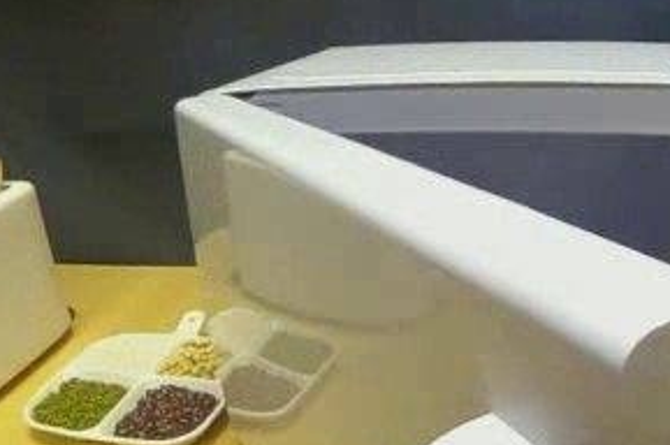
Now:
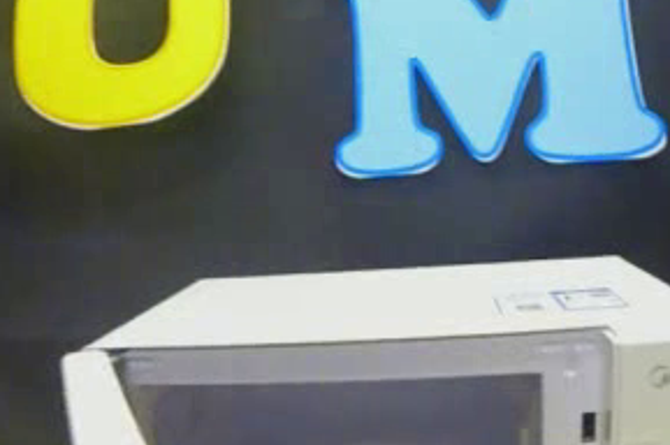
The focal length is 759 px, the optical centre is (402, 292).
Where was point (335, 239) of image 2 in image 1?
[477, 19]
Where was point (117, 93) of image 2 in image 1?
out of view
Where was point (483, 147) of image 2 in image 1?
out of view
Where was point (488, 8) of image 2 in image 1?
out of view
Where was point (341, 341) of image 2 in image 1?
[512, 85]
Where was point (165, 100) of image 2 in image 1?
out of view
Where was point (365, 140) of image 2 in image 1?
out of view
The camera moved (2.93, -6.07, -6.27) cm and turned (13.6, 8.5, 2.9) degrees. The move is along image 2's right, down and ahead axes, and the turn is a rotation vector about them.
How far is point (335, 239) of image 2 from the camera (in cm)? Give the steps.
In image 1: (477, 19)
Lens distortion: too large to triangulate
Estimated depth ≈ 78.3 cm
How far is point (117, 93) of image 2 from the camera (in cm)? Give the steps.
In image 1: out of view, so can't triangulate
Estimated depth ≈ 76.7 cm
